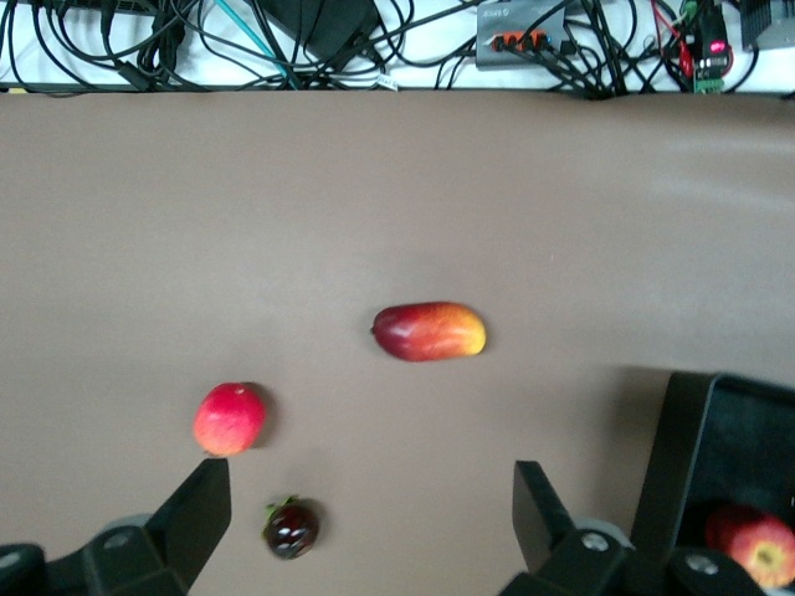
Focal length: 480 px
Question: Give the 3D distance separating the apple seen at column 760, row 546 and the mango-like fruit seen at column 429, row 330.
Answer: roughly 37 cm

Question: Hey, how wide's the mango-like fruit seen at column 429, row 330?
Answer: roughly 6 cm

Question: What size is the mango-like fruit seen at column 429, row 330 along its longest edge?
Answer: roughly 12 cm

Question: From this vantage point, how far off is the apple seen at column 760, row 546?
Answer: roughly 45 cm

